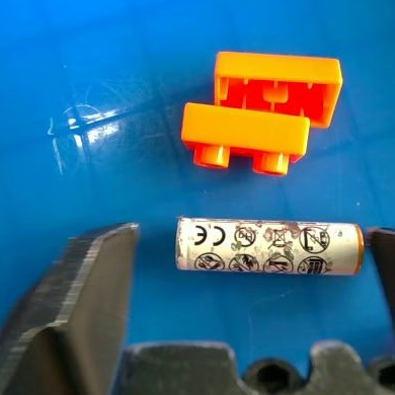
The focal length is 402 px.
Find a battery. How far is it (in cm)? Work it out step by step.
Position in the image: (268, 248)
Opposite edges: (175, 243), (362, 250)
Size in the image = √((362 − 175)² + (250 − 243)²) = 187 px
True size ≈ 4.7 cm
Distance from the camera = focal length × true size ÷ size in the image = 402 × 4.7 ÷ 187 = 10.1 cm
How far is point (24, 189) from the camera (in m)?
0.114
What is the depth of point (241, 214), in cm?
11.4
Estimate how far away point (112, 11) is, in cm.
11.8
